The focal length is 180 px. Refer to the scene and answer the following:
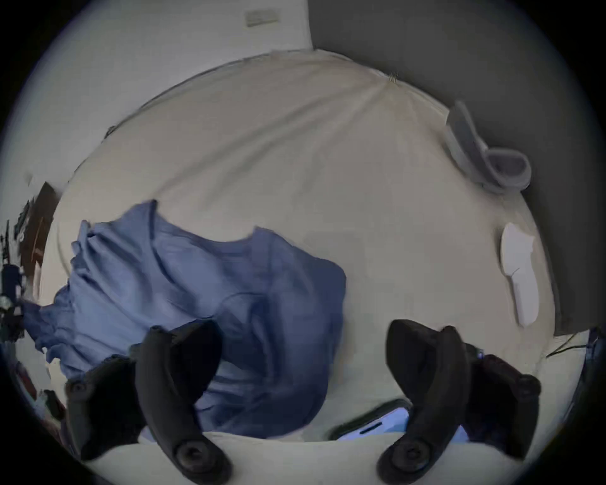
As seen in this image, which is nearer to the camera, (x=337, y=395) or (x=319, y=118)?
(x=337, y=395)

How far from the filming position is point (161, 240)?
0.653ft

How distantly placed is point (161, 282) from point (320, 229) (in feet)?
0.689

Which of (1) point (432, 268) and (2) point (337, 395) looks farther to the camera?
(1) point (432, 268)

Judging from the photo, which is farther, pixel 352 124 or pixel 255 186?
pixel 352 124

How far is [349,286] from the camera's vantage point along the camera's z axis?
14.1 cm

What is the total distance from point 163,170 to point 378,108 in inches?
14.84

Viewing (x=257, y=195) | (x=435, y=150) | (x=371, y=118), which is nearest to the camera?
(x=257, y=195)

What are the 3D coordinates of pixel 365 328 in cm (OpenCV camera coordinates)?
(5.0, 6.8, 12.7)

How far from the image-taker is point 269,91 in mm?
285

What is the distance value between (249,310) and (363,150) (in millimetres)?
227

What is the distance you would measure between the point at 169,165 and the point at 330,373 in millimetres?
330

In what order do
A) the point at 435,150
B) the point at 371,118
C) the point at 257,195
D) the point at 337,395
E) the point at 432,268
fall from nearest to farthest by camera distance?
the point at 337,395
the point at 432,268
the point at 257,195
the point at 435,150
the point at 371,118

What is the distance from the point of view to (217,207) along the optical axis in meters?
0.175

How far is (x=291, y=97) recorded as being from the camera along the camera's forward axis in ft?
0.868

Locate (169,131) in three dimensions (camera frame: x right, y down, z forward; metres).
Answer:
(-0.281, -0.233, 0.259)

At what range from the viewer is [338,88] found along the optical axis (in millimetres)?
282

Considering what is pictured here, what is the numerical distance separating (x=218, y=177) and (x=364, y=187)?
167 mm

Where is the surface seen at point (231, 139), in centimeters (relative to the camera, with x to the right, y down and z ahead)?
(-10.3, -14.8, 21.8)

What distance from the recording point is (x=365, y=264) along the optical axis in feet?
0.480

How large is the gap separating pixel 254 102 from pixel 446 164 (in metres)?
0.345

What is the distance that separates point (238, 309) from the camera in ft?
0.547

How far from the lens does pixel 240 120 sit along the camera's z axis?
240 millimetres
